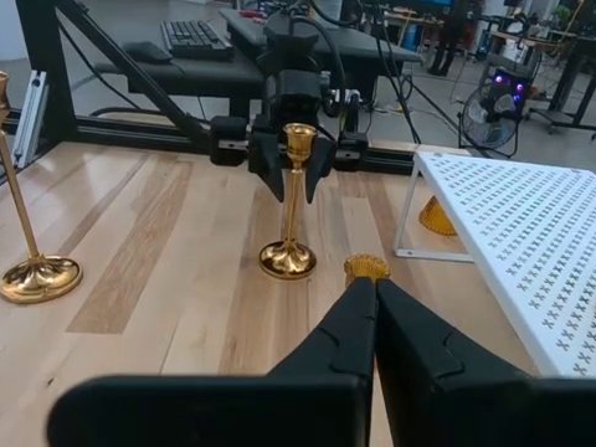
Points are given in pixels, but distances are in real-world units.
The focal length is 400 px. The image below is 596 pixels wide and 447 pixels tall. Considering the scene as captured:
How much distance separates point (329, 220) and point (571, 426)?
0.52 meters

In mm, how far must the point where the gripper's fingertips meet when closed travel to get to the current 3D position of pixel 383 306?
24

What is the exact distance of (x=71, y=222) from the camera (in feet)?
1.60

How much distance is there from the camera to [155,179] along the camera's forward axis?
1.958 ft

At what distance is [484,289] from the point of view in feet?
1.48

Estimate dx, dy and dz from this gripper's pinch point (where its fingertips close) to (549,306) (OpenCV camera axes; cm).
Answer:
(13.1, 3.0, 12.3)

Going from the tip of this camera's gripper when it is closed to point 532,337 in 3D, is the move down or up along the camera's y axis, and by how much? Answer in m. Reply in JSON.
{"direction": "down", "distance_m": 0.043}

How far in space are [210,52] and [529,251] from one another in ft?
2.88

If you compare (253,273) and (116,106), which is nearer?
(253,273)

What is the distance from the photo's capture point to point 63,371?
322 mm

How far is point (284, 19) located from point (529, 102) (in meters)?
4.07

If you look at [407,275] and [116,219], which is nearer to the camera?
[407,275]

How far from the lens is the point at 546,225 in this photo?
318mm

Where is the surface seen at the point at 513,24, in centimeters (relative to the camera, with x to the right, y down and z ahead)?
(198.5, -184.0, 356.2)

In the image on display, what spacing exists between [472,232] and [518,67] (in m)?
3.75

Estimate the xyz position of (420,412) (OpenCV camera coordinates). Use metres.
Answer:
(0.019, 0.030, 0.062)

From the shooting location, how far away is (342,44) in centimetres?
101.3

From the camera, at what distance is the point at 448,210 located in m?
0.33

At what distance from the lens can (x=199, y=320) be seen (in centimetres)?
37.6

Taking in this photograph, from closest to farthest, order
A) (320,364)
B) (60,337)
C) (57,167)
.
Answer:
1. (320,364)
2. (60,337)
3. (57,167)

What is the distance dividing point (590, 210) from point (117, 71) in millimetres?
752

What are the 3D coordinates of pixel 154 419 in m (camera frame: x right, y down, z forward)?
(-0.013, 0.017, 0.037)

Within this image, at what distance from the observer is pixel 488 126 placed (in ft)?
10.02

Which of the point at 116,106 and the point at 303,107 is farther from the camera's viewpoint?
the point at 116,106

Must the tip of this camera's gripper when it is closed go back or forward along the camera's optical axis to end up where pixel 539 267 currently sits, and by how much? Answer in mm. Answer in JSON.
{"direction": "forward", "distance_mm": 156}

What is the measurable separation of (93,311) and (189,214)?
0.18m

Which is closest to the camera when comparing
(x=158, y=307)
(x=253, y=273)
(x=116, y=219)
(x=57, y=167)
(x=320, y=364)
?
(x=320, y=364)
